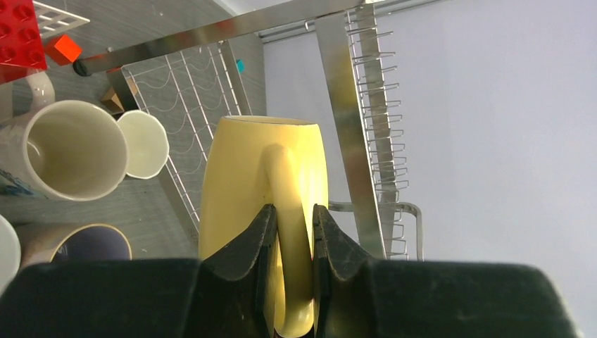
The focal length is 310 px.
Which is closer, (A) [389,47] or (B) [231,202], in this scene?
(B) [231,202]

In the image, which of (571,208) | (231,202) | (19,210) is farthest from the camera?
(571,208)

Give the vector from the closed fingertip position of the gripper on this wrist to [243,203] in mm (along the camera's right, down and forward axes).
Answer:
(-25, -1, 4)

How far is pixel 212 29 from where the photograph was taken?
1.092 ft

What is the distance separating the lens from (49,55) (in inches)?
14.85

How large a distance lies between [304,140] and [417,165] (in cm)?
72.5

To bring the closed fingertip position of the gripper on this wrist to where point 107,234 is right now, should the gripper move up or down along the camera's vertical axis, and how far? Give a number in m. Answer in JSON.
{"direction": "down", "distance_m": 0.051}

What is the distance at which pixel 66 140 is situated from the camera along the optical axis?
0.327 meters

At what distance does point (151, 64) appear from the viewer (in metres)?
0.523

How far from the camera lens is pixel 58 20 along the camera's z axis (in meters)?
0.275

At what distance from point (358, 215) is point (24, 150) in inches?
13.34

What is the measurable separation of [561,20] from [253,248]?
3.054 ft

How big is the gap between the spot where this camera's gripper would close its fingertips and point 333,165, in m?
0.740

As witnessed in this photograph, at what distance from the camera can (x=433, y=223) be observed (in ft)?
2.591

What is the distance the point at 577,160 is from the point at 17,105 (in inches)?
39.86

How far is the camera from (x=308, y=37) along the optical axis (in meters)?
0.910

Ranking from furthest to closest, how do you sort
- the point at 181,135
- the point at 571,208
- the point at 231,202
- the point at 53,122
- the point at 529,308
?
the point at 571,208
the point at 181,135
the point at 53,122
the point at 231,202
the point at 529,308

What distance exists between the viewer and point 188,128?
576 millimetres

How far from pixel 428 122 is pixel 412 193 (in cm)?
18.8

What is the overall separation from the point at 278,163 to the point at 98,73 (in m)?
0.432

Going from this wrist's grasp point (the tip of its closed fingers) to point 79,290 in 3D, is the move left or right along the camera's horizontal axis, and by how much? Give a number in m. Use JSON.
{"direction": "left", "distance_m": 0.020}

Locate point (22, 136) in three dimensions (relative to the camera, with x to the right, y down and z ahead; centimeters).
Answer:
(-21.7, -2.7, 23.7)

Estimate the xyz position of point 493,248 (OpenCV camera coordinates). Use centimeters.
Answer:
(48.2, 19.0, 74.3)

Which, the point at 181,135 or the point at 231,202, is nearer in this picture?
the point at 231,202

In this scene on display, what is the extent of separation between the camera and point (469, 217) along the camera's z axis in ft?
2.493

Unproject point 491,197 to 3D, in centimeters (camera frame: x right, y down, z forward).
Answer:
(47.5, 6.5, 74.3)

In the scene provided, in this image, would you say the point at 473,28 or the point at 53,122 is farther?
the point at 473,28
